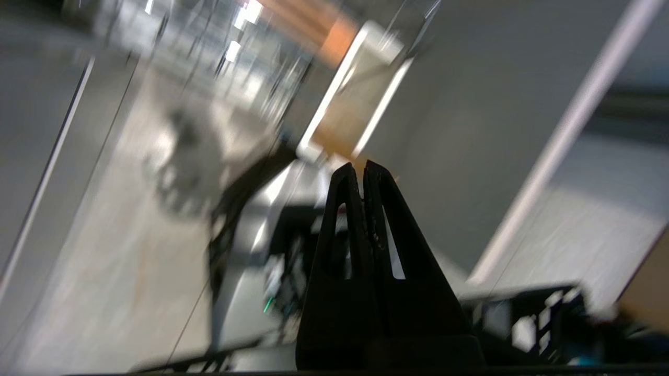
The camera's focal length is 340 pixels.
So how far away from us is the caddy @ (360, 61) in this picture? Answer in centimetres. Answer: 41.9 cm
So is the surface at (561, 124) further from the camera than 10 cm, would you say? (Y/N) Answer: Y
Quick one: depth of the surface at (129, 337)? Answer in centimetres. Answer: 99.3 cm
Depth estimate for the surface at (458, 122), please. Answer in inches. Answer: 14.8 in
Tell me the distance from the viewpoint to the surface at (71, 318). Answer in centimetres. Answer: 93.0 cm
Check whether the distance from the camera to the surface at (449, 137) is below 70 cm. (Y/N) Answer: Y
